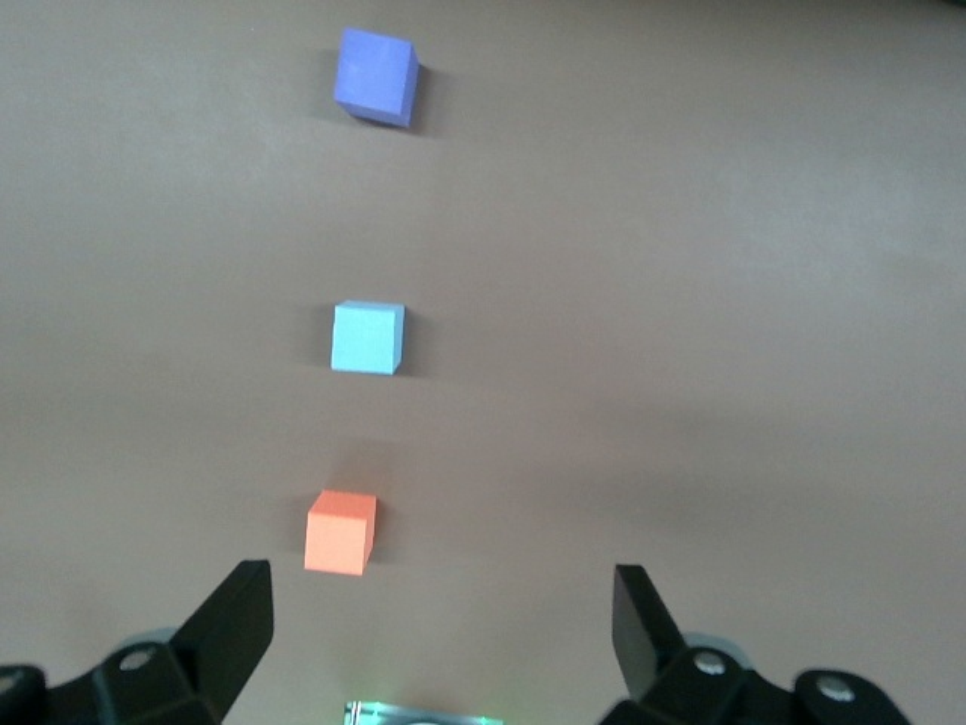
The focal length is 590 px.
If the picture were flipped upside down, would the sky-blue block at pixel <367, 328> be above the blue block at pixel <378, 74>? Yes.
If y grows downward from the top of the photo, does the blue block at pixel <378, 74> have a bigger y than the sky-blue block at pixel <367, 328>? No.
